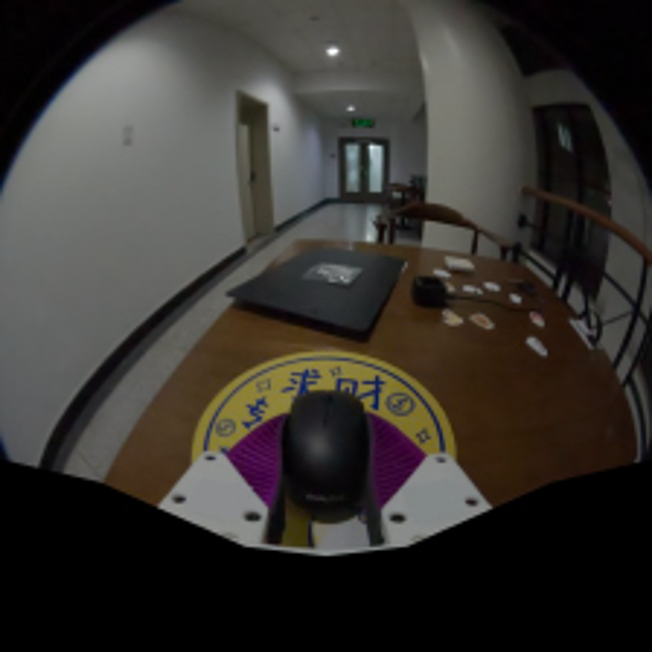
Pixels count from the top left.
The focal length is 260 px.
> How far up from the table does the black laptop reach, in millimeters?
17 mm
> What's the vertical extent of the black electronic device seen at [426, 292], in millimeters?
32 mm
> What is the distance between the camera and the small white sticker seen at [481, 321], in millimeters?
336 mm
